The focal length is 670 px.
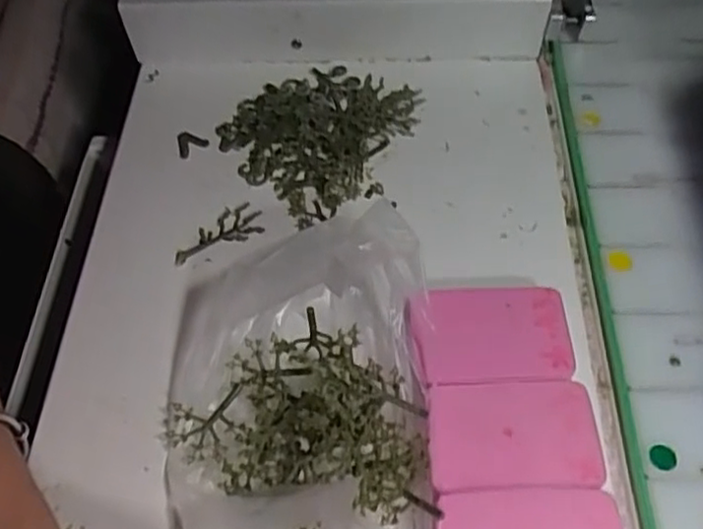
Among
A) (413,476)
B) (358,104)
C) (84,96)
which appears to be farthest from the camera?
(84,96)

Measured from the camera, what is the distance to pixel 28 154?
52.7cm

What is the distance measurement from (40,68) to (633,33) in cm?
46.1

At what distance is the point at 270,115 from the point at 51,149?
26.7cm

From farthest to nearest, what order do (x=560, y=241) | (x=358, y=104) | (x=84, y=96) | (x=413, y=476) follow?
(x=84, y=96), (x=358, y=104), (x=560, y=241), (x=413, y=476)

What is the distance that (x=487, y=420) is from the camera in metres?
0.28

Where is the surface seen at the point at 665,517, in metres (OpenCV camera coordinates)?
(0.126, 0.102, 0.274)

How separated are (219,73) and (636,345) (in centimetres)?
29.8

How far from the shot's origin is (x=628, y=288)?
1.071 feet

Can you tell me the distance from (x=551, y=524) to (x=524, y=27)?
0.28 meters

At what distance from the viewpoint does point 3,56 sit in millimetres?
546

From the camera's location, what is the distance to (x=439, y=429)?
0.28 metres

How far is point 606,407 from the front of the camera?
31.0 centimetres

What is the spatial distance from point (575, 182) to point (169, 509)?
0.853 ft

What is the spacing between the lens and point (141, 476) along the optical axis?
0.970ft

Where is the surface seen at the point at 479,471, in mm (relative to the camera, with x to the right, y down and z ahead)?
(51, 83, 272)

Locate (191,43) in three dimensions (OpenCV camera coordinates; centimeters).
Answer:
(-10.2, -14.0, 42.3)

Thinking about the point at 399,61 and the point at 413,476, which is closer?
the point at 413,476

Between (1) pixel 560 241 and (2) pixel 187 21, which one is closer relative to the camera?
(1) pixel 560 241

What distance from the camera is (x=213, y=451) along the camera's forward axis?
29.1cm

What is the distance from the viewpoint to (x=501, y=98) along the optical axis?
418 millimetres

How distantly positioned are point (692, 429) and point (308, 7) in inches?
11.76
